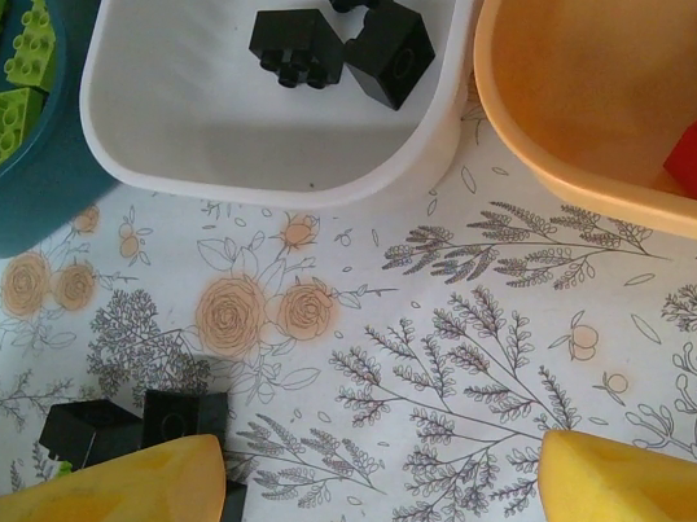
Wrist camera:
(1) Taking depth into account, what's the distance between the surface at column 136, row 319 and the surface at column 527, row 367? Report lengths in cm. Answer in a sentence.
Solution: The 3D distance between the surface at column 136, row 319 and the surface at column 527, row 367 comes to 19.9 cm.
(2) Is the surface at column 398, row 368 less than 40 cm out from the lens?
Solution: Yes
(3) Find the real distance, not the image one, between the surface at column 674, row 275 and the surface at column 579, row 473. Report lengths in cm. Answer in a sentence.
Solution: The real-world distance between the surface at column 674, row 275 and the surface at column 579, row 473 is approximately 14.1 cm.
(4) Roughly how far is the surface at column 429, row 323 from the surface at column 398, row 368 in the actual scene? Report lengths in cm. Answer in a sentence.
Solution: The surface at column 398, row 368 lies at a distance from the surface at column 429, row 323 of about 2.4 cm.
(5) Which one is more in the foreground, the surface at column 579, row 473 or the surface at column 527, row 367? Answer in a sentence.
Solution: The nearer to the camera, of the surface at column 579, row 473 and the surface at column 527, row 367, is the surface at column 579, row 473.
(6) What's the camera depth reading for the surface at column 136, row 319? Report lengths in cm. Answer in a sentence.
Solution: The surface at column 136, row 319 is at a depth of 27.3 cm.
